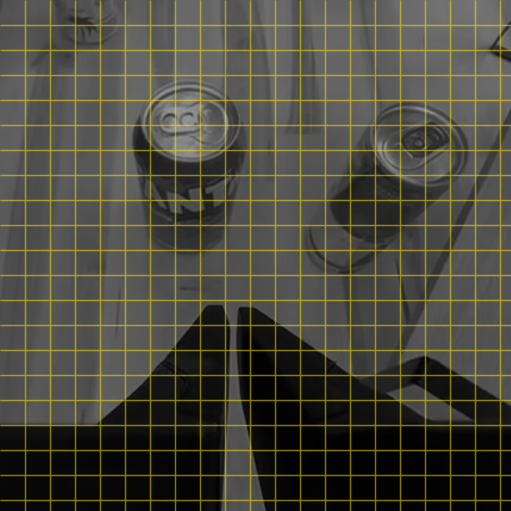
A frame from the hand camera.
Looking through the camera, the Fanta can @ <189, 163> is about 9.6 inches away.
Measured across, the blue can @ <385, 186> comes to 2.0 inches.
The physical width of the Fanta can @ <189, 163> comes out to 2.2 inches.
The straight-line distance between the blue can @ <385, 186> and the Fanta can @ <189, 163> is 4.1 inches.
